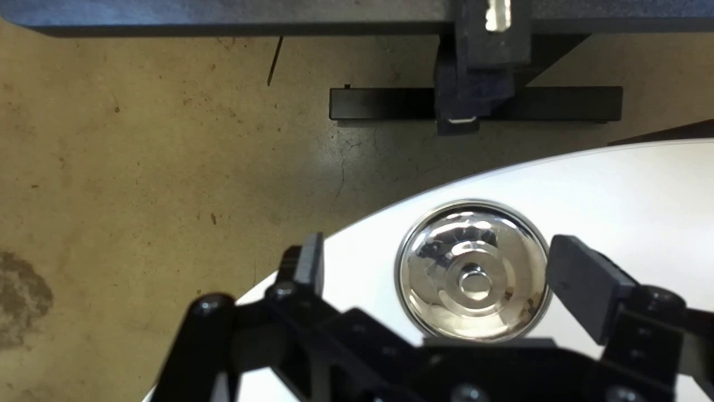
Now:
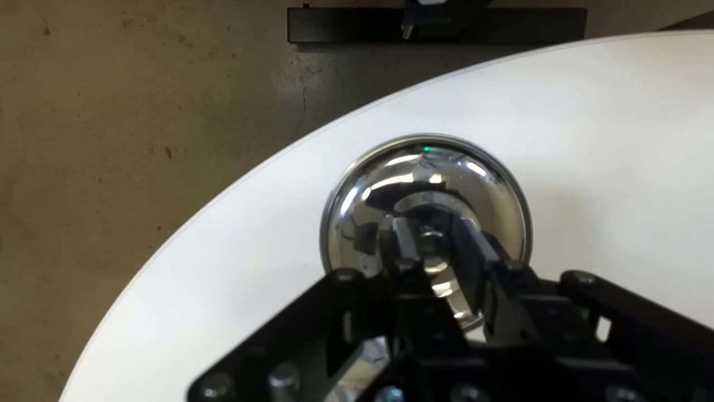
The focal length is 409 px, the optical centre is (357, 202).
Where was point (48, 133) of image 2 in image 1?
[107, 199]
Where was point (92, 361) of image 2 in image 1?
out of view
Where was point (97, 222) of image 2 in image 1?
[142, 283]
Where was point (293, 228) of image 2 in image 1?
hidden
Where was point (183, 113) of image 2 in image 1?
[230, 182]
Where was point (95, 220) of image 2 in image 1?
[140, 281]
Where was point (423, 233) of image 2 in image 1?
moved
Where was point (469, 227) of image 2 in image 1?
moved
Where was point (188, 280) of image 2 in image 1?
hidden
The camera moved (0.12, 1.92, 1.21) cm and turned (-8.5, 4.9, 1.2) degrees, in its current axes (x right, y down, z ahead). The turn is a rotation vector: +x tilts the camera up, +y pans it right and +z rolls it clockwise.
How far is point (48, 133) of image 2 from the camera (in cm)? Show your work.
Same point in image 1: (107, 199)
Lens distortion: small
Corrected for the turn = (107, 199) rotated by (8.5, -4.9, -1.2) degrees = (52, 142)
Shift in y = 142 − 133 = 9 px, too small to triangulate
Depth by eye ≈ 101.6 cm
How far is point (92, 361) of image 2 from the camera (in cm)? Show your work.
Same point in image 1: out of view, so can't triangulate
Depth by eye ≈ 28.3 cm
